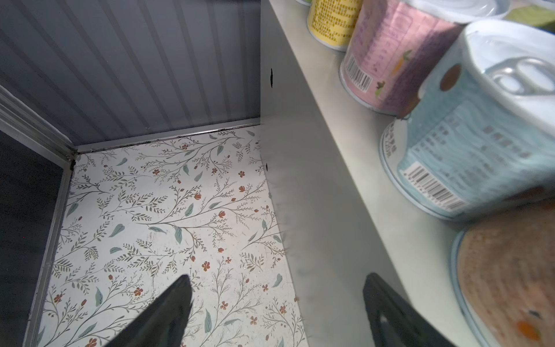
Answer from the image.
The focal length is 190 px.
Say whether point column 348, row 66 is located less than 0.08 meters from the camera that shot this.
Nope.
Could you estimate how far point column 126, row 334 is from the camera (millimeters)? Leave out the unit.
62
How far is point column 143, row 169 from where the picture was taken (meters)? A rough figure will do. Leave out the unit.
0.49
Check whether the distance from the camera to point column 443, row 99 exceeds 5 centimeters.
Yep.
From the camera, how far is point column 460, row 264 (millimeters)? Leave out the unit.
97
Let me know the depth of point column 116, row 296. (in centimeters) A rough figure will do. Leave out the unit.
37
